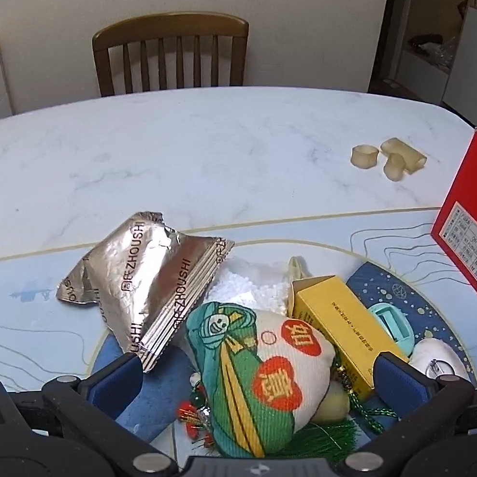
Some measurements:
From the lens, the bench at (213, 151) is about 36.0cm away.
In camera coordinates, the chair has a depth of 84.8cm.
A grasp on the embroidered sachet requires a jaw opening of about 6.2cm.
